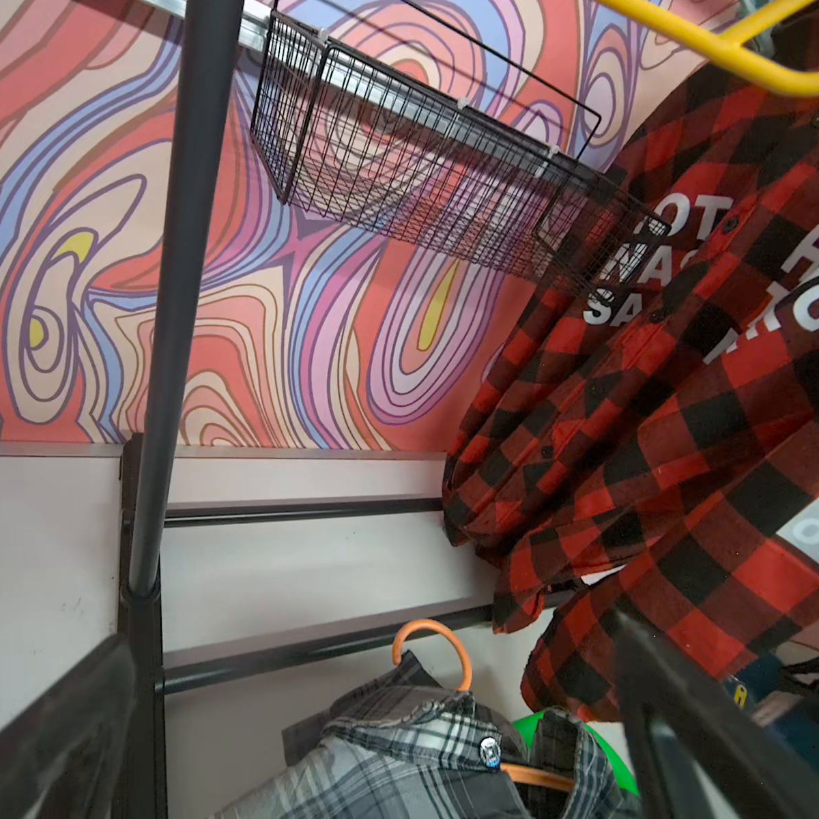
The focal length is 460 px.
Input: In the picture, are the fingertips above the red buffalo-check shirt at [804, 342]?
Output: no
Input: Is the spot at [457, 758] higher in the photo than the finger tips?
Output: no
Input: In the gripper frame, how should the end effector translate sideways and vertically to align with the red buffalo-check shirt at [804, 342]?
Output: 32.6 centimeters to the right / 2.4 centimeters down
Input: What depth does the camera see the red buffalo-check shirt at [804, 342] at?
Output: approx. 33.0 centimeters
